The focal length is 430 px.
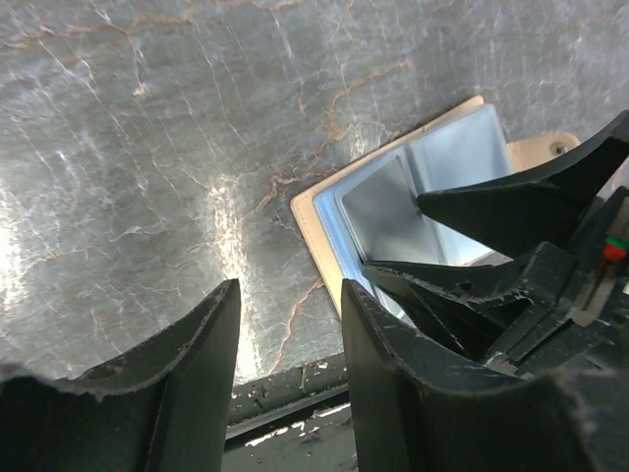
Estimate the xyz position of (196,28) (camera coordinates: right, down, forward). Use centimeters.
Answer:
(-5.7, -10.0, 20.1)

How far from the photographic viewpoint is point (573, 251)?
0.179m

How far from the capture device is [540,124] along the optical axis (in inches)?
13.02

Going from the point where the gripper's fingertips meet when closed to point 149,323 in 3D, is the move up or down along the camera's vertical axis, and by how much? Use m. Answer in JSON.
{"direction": "down", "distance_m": 0.024}

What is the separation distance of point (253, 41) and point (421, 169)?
0.125 meters

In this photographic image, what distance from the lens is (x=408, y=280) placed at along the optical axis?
0.218 metres

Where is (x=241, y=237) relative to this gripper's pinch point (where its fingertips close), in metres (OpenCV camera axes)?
(-0.031, -0.018, 0.077)

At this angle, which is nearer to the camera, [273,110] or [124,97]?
[124,97]

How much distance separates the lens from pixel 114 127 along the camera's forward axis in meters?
0.190

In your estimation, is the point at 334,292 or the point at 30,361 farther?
the point at 334,292

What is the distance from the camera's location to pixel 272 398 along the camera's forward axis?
0.839ft

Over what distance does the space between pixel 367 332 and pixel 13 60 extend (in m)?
0.180

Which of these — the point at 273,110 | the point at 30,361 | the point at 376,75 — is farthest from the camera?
the point at 376,75

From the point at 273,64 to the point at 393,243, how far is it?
12.5cm

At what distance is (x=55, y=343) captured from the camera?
18.9 centimetres

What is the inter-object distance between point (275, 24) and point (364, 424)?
198mm

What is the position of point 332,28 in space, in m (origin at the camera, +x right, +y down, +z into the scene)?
(0.010, -0.115, 0.236)

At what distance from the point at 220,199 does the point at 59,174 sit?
0.074 metres

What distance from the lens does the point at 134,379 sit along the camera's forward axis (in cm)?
6.7

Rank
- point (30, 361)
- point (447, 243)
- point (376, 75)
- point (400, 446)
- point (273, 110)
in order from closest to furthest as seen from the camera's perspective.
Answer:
point (400, 446) → point (30, 361) → point (273, 110) → point (376, 75) → point (447, 243)

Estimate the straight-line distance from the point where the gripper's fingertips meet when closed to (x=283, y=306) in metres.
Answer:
0.097

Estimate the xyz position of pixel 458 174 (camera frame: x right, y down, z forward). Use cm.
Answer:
(9.4, -4.0, 28.3)

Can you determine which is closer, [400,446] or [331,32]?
[400,446]

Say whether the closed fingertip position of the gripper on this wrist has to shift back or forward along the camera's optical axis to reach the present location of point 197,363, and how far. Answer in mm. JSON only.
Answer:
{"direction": "back", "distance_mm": 69}

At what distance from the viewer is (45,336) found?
187mm

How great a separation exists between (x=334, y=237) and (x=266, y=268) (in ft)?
0.143

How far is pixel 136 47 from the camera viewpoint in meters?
0.190
